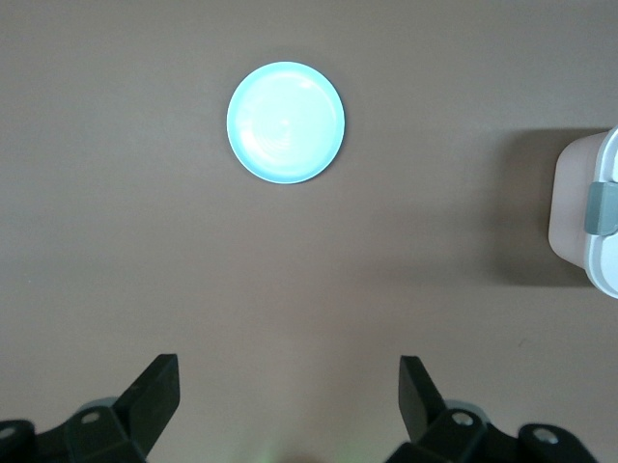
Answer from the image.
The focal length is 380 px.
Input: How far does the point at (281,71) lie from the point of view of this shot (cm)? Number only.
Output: 57.6
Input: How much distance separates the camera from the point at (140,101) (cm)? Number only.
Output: 60.5
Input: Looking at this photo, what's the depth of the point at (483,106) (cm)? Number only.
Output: 58.3
